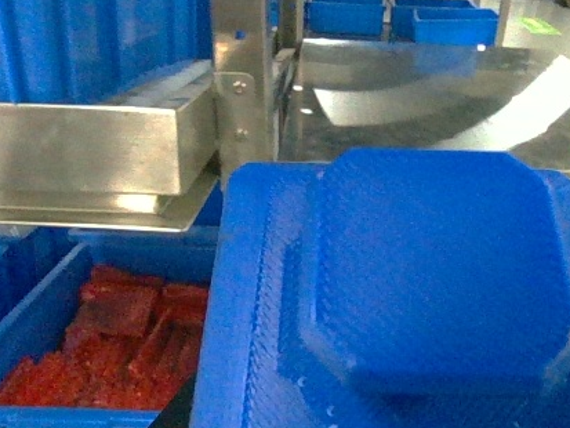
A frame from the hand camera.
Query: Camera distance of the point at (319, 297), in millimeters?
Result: 60
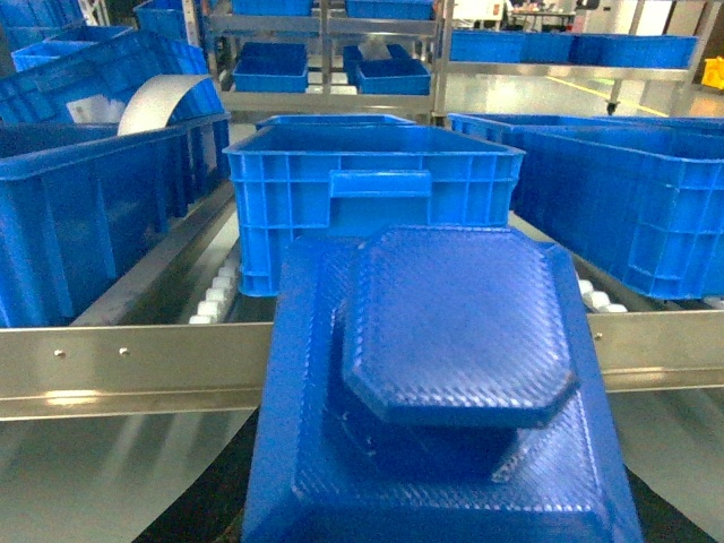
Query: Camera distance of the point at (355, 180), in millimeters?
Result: 451
